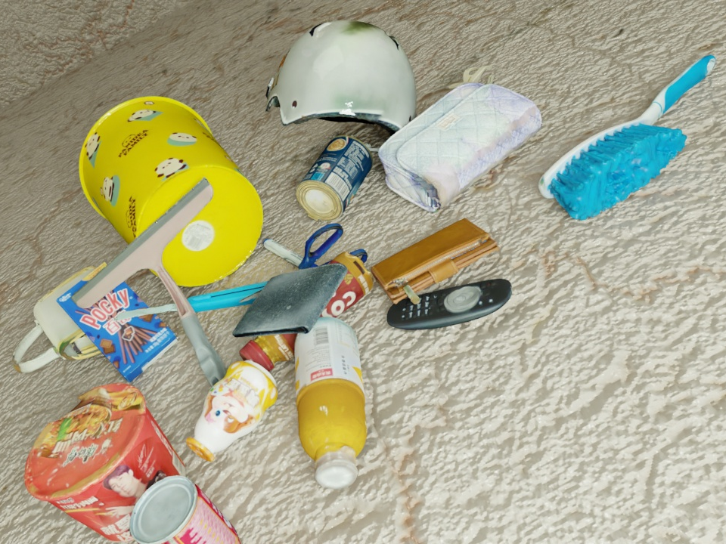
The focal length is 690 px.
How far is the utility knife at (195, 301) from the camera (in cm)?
90.7
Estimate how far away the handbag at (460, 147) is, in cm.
92.5
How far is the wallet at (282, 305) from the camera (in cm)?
76.8
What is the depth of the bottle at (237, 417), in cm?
73.3
